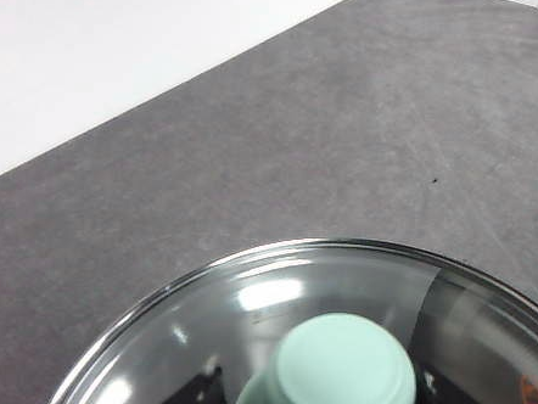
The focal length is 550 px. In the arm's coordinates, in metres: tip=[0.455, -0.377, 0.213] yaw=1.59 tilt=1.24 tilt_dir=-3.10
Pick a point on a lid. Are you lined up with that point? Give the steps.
Lid: at (498, 346)
Where the gripper would land if lowered vertically: (321, 381)
Offset right in the picture ≈ 0.053 m
Offset up in the picture ≈ 0.036 m
Picture right, in the arm's axes = (cos(yaw), sin(yaw)) = (cos(1.59), sin(1.59)) = (-0.019, 1.000)
Picture up, in the arm's axes = (-sin(yaw), cos(yaw)) = (-1.000, -0.019)
Move = offset right * picture right + offset up * picture up = 0.053 * (-0.019, 1.000) + 0.036 * (-1.000, -0.019) = (-0.037, 0.052) m
Goal = tip + move = (0.455, -0.377) + (-0.037, 0.052) = (0.418, -0.325) m
Length of the move = sqrt((-0.037)^2 + 0.052^2) = 0.064 m
Lined up (within 0.02 m)? 0.064 >= 0.02, so no
